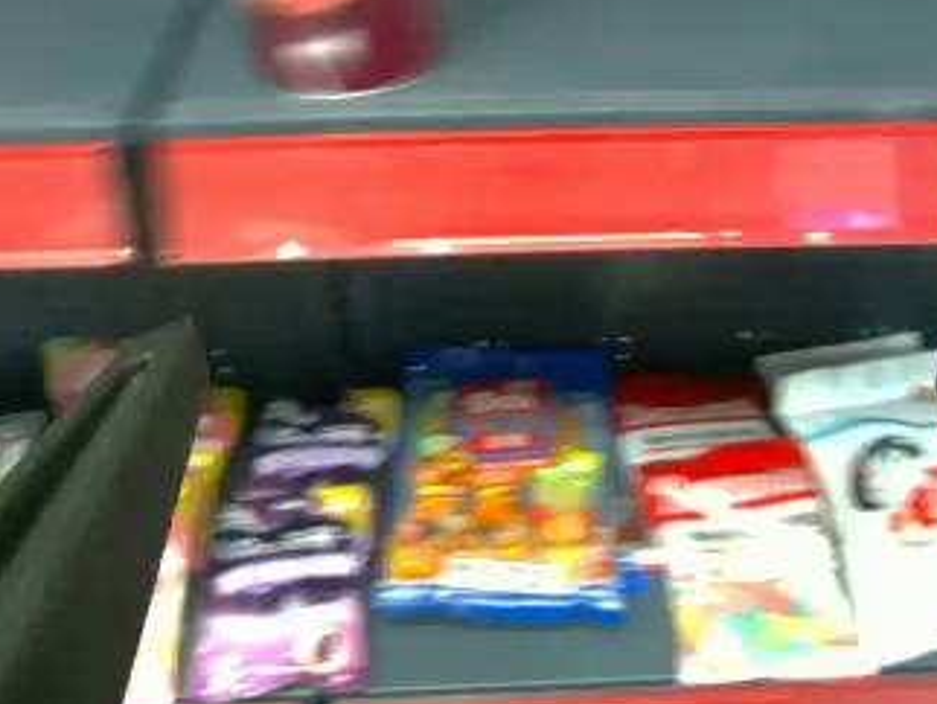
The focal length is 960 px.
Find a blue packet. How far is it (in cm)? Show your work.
Pixel: (504, 490)
Edges: (397, 487), (615, 487)
Apparent size = 615 - 397 = 218 px
Actual size ≈ 15.6 cm
Depth = focal length · actual size / apparent size = 960 · 15.6 / 218 = 68.7 cm
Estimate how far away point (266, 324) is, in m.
0.763
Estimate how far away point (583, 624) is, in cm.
63.5
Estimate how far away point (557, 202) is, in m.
0.315
